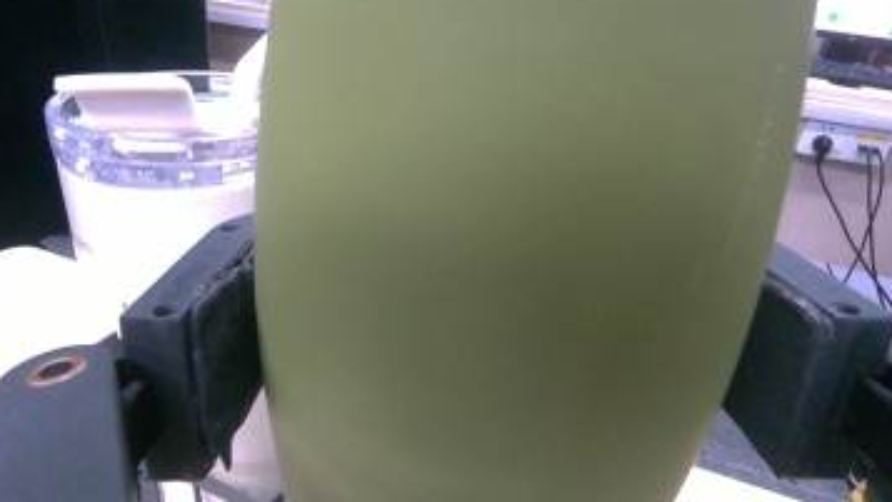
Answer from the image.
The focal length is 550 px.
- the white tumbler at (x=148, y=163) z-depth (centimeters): 17.9
